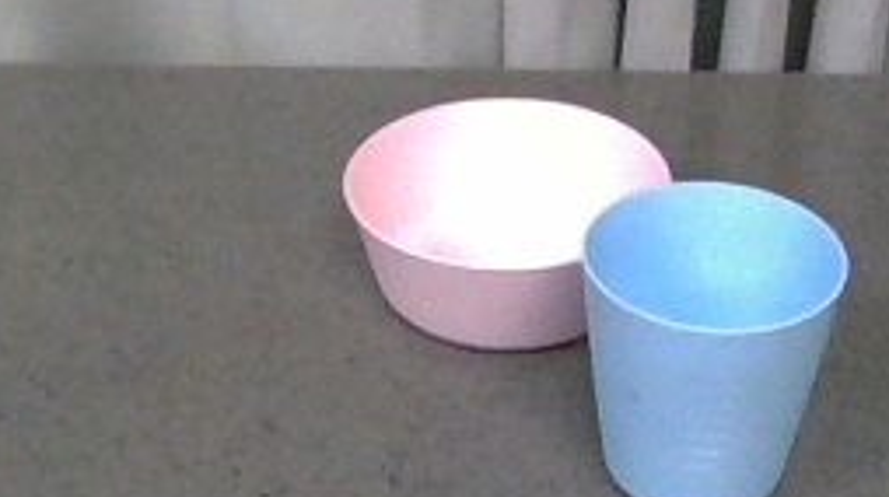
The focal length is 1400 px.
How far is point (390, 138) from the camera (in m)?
0.540
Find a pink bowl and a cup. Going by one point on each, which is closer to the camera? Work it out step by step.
Pink bowl: pixel (477, 197), depth ≈ 56.1 cm
Cup: pixel (712, 278), depth ≈ 44.2 cm
Compare the depths: 44.2 < 56.1
Closer: cup
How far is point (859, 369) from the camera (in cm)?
48.4
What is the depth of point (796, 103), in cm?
64.9
